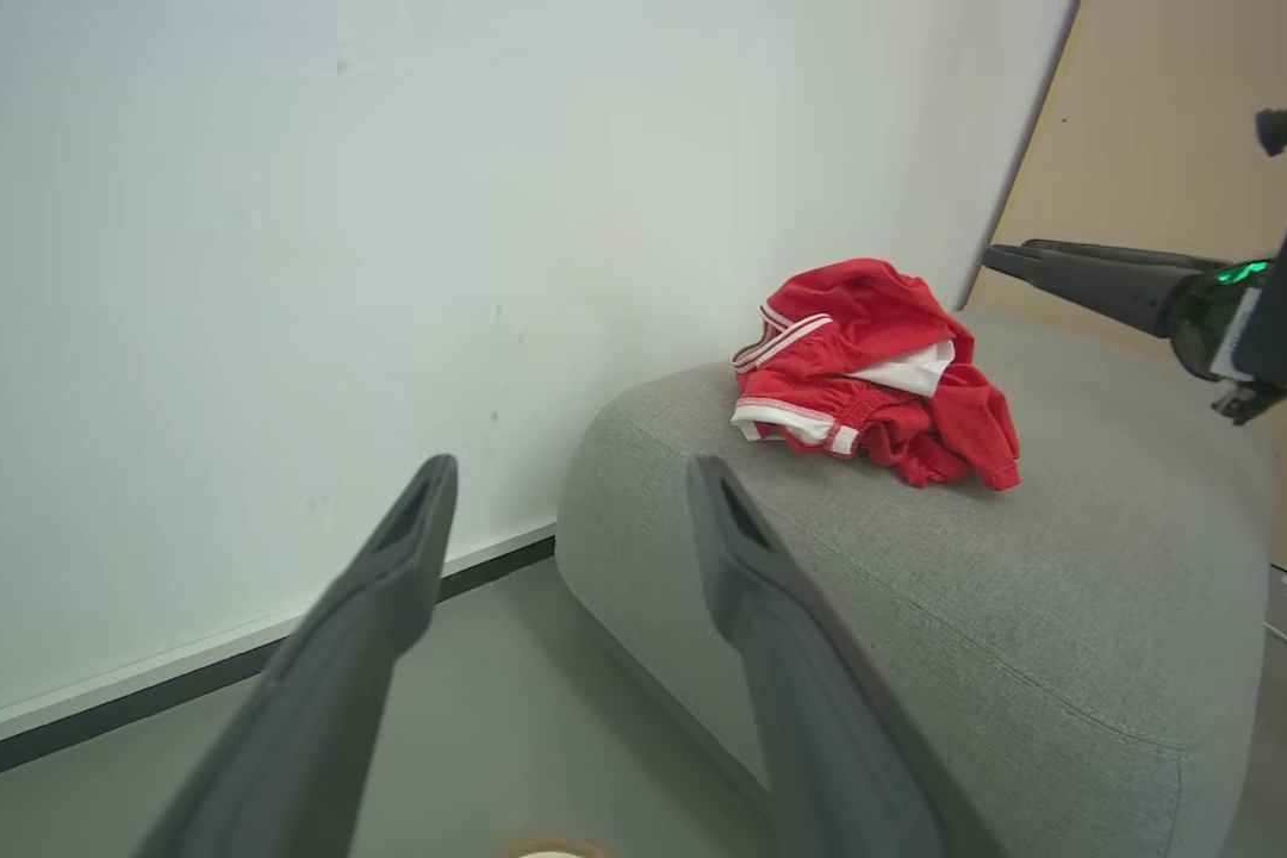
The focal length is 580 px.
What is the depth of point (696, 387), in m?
0.588
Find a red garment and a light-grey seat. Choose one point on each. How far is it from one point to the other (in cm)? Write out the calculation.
Red garment: pixel (855, 314), depth ≈ 47.9 cm
Light-grey seat: pixel (1050, 603), depth ≈ 36.3 cm
Gap in the image plane ≈ 22.9 cm
Depth gap = 47.9 − 36.3 = 11.6 cm
Straight-line distance = √(gap in the image plane² + depth gap²) = √(22.9² + 11.6²) = 25.7 cm
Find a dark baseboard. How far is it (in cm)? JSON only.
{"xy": [28, 746], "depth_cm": 49.7}
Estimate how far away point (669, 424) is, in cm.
54.2
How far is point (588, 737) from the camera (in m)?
0.607
